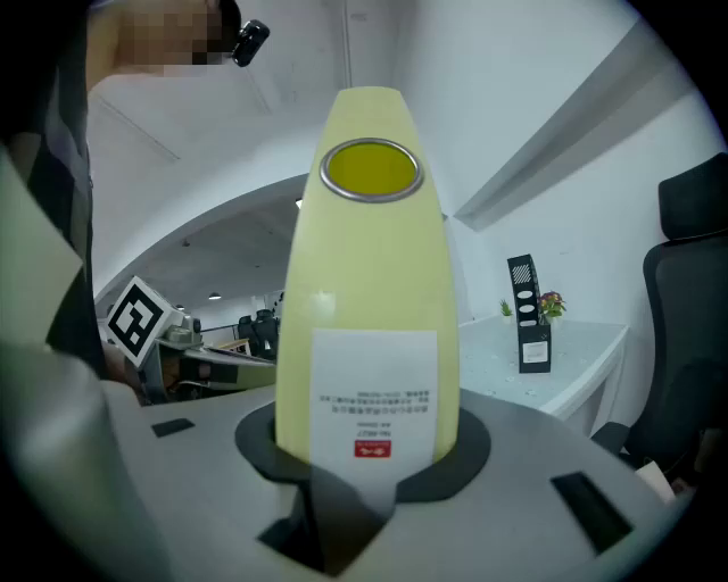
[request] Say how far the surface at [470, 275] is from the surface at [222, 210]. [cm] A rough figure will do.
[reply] About 227 centimetres
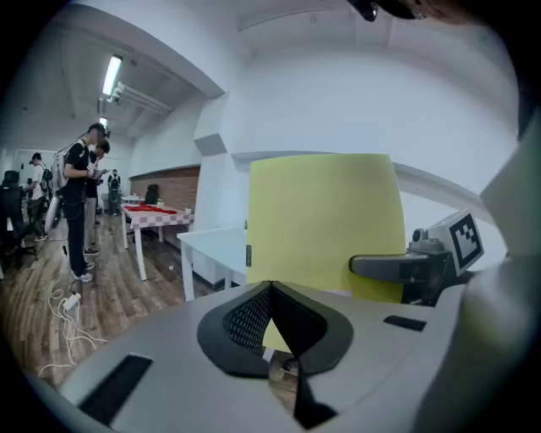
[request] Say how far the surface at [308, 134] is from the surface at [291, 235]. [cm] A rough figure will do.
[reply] About 98 centimetres
